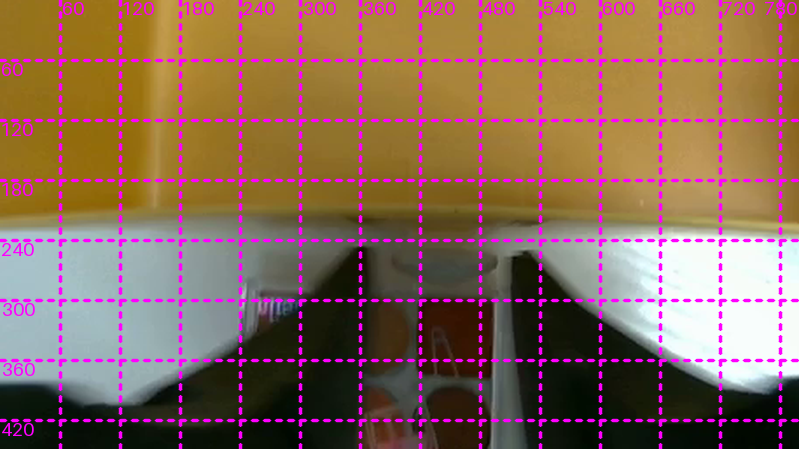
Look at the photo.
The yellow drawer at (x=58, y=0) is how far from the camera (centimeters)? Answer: approx. 15.7 centimetres
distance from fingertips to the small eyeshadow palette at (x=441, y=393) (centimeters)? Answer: approx. 3.5 centimetres
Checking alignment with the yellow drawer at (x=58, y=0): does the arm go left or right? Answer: left
